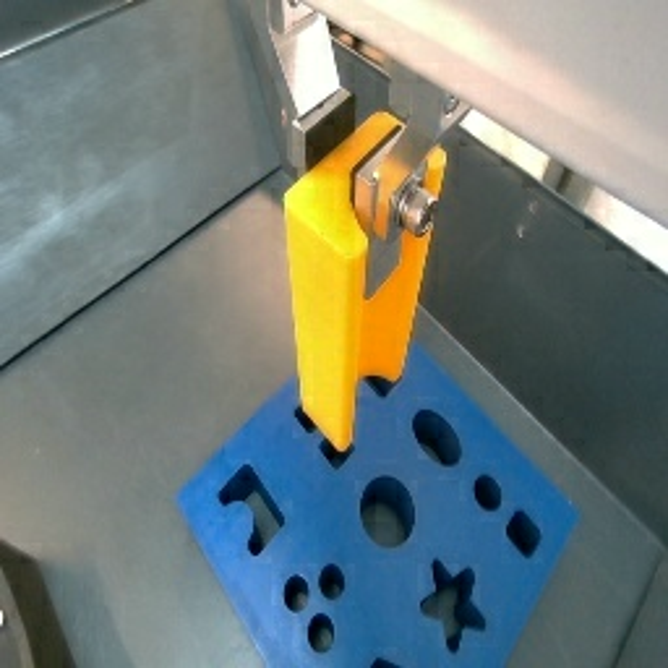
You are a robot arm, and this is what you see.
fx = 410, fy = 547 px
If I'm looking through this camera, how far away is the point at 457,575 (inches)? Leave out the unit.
11.9
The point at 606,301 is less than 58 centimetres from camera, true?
yep
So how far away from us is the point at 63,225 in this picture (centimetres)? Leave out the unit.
44.8
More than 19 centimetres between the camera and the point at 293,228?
nope
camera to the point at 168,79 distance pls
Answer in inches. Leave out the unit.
19.4
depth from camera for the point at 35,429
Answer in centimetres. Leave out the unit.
40.1
